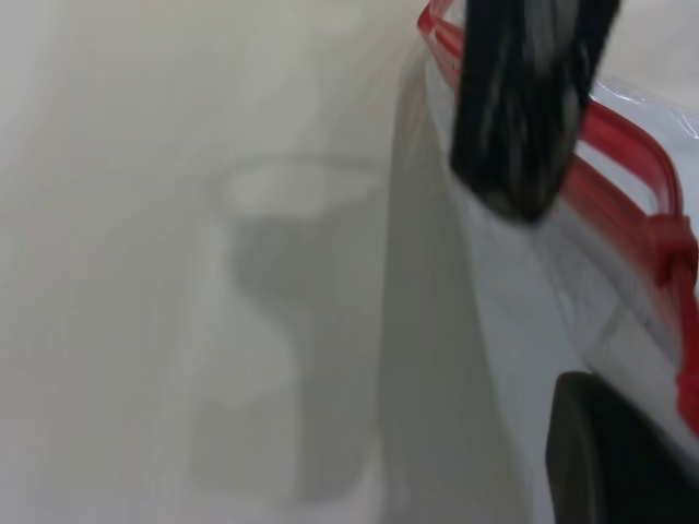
### the depth at the surface at (285,73), in mm? Use a full sentence.
The photo places the surface at (285,73) at a depth of 335 mm.

### How far away does the surface at (285,72) sit from the point where this was shot, in mm? Use a full sentence.
The z-distance from the camera to the surface at (285,72) is 336 mm.

### The surface at (161,26) — depth, in mm? Use a full sentence.
The depth at the surface at (161,26) is 343 mm.

### camera to the surface at (253,15) distance pls
(Unit: mm) Use a full sentence.
From the lens, the surface at (253,15) is about 354 mm away.

### How far do you reckon the surface at (285,73) is from the surface at (190,114), in mm? Use a full sentence.
From the surface at (285,73) to the surface at (190,114) it is 53 mm.

### what's the real distance the surface at (285,72) to the surface at (253,15)
(Unit: mm) Use a full sentence.
Measured in 3D, the distance from the surface at (285,72) to the surface at (253,15) is 43 mm.

### Say the depth of the surface at (190,114). (Unit: mm) Use a full sentence.
By my estimate, the surface at (190,114) is 315 mm from the camera.

### Depth estimate for the surface at (103,30), please. (Unit: mm) Use a full sentence.
The range from the camera to the surface at (103,30) is 339 mm.

